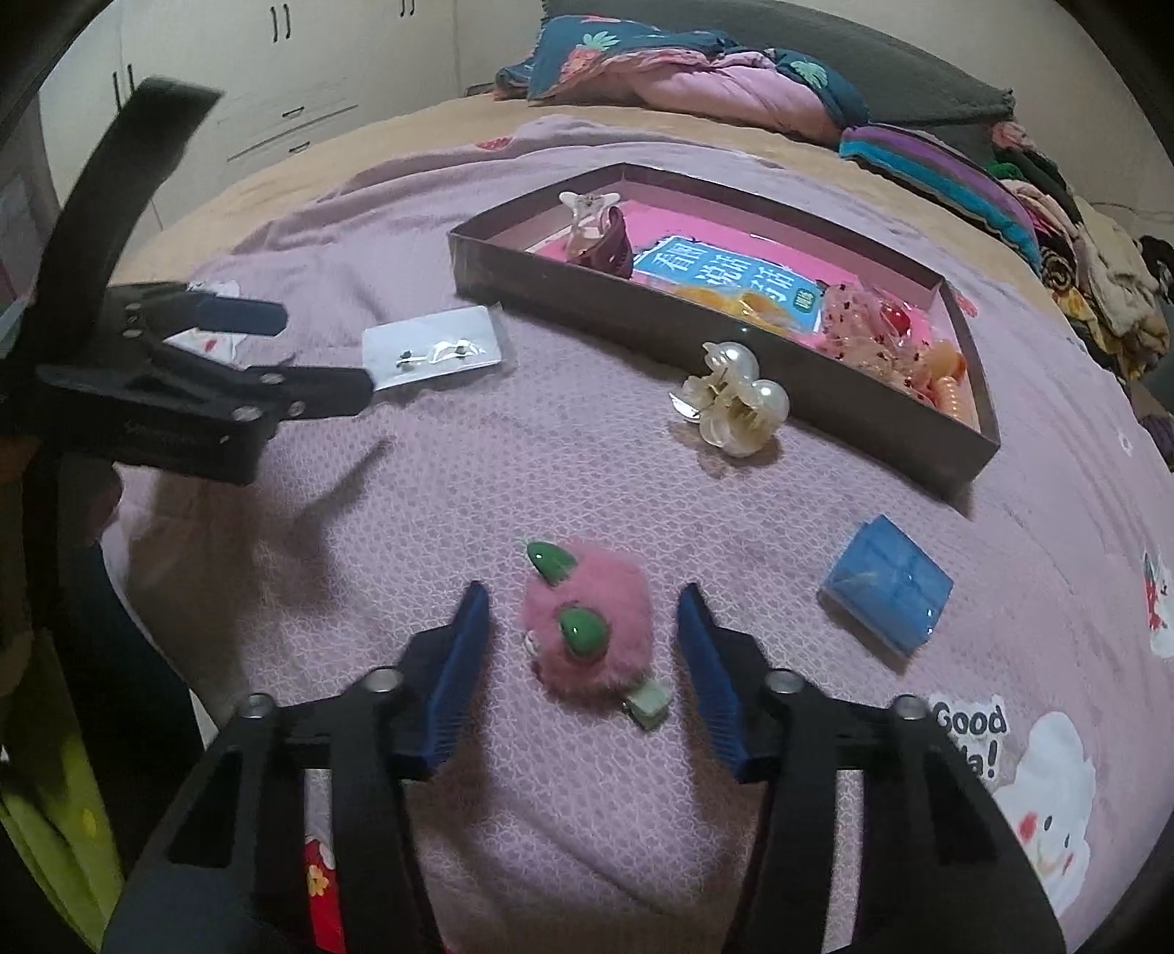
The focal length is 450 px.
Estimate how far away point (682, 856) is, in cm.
8.9
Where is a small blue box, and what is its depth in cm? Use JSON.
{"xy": [885, 595], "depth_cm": 11.8}
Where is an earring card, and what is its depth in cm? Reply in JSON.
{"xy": [436, 344], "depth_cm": 19.3}
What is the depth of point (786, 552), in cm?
14.8
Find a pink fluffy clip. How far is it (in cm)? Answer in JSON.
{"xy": [587, 616], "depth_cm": 10.2}
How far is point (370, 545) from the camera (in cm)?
14.3
